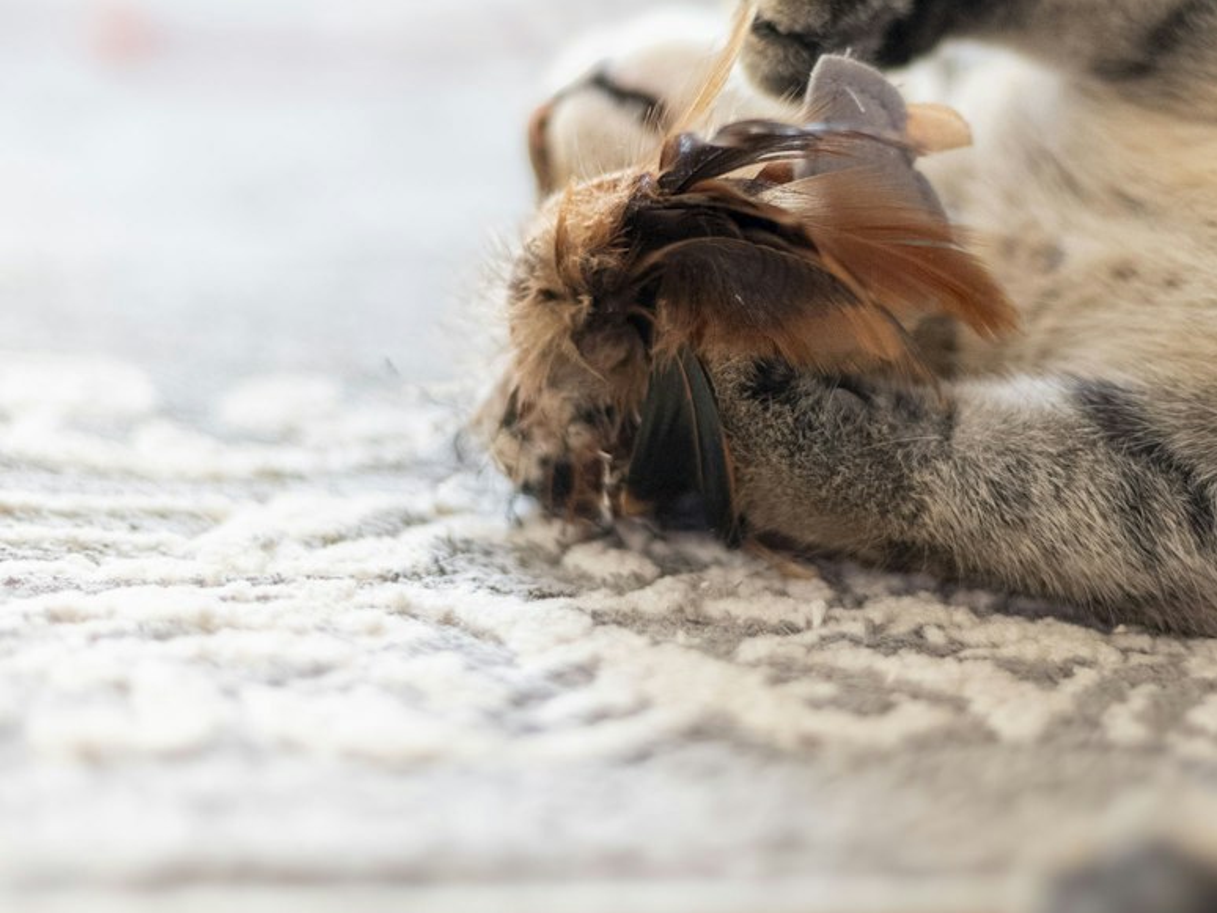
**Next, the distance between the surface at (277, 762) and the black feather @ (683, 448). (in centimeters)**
12.3

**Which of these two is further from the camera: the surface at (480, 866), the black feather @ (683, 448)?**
black feather @ (683, 448)

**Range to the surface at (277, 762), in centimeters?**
53.6

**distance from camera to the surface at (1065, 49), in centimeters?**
70.6

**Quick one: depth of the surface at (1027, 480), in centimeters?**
63.3

